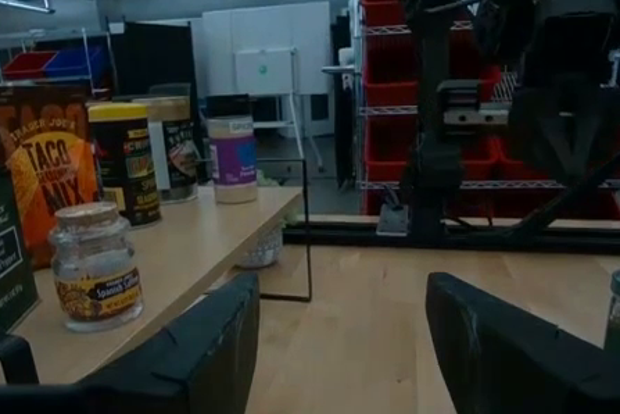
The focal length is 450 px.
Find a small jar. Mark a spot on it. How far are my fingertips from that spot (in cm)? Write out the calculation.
Where the fingertips would meet: at (345, 294), depth ≈ 11.0 cm
Small jar: at (93, 261), depth ≈ 21.4 cm
Ahead = object depth - fingertip depth = 21.4 - 11.0 = 10.4 cm
Right of the fingertips ≈ -11.1 cm
Down from the fingertips ≈ 0.3 cm
Straight-line distance = √(ahead² + right² + down²) = √(10.4² + (-11.1)² + 0.3²) = 15.2 cm
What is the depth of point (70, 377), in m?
0.186
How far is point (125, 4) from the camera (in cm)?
493.1
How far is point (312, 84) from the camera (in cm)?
507.1
